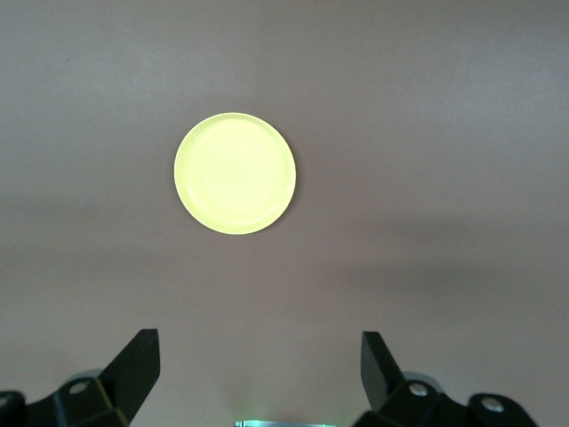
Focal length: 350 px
The span of the yellow plate from edge to edge is 7.4 in.
The range from the camera to the yellow plate is 21.0 in.
